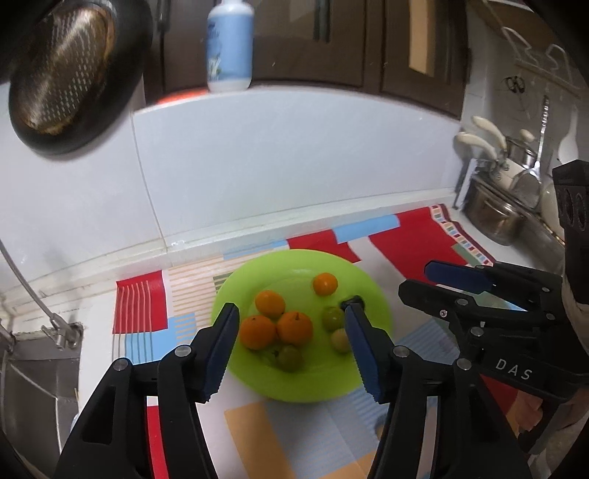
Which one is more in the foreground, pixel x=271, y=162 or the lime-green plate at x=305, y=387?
lime-green plate at x=305, y=387
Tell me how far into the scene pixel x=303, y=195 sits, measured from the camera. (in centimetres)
35.2
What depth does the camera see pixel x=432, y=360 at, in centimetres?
21.9
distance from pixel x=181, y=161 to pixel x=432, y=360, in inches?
15.9
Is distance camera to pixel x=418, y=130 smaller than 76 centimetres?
yep
